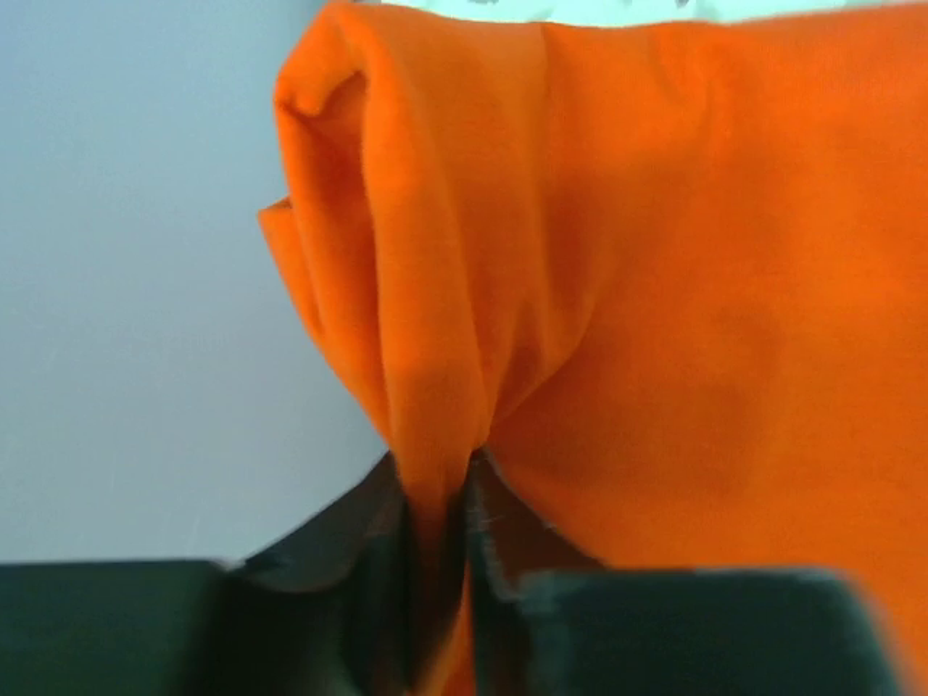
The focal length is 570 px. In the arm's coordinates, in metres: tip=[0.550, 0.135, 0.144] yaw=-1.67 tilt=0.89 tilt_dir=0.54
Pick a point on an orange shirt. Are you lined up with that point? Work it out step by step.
Orange shirt: at (624, 257)
Spot straight below the gripper: (486, 427)
Error right in the picture: about 0.027 m
Error up in the picture: about 0.049 m
Picture right, in the arm's axes = (cos(yaw), sin(yaw)) = (cos(-1.67), sin(-1.67)) = (-0.099, -0.995)
Picture up, in the arm's axes = (-sin(yaw), cos(yaw)) = (0.995, -0.099)
Move = error right * picture right + error up * picture up = 0.027 * (-0.099, -0.995) + 0.049 * (0.995, -0.099) = (0.046, -0.032) m
New position = tip + move = (0.550, 0.135) + (0.046, -0.032) = (0.596, 0.103) m
Length of the move = sqrt(0.046^2 + (-0.032)^2) = 0.056 m
Lined up (within 0.02 m)? 0.056 >= 0.02, so no
